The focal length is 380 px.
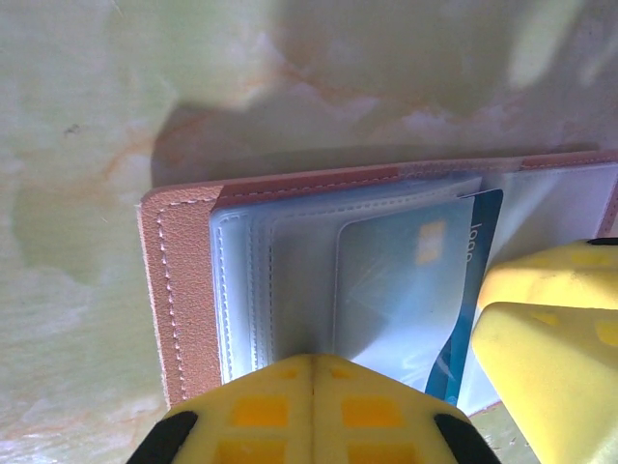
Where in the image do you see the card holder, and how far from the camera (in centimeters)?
(179, 290), 7.7 centimeters

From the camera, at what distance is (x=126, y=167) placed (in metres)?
0.069

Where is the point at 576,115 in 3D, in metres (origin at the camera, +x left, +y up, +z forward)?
(-0.085, 0.037, 0.119)

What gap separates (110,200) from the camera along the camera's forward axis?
0.230 feet

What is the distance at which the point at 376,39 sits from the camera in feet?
0.264

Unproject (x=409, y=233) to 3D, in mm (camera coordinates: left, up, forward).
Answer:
(-24, 0, 91)

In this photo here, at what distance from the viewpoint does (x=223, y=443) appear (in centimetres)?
5.8

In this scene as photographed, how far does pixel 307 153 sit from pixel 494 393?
12.9 centimetres

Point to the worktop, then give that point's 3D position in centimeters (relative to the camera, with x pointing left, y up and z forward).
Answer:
(77, 145), at (4.0, 1.5, 6.4)

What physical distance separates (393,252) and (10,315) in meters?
0.079

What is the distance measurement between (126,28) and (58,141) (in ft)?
0.072

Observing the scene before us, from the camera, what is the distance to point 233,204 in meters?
0.074

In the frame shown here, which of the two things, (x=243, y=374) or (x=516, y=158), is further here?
(x=516, y=158)

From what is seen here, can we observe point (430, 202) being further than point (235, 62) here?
Yes

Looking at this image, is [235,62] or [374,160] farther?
[374,160]

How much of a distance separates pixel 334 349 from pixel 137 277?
0.048 metres

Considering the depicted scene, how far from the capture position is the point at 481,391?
0.141 metres

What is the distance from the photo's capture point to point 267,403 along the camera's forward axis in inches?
2.70

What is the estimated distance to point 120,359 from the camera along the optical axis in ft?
0.273
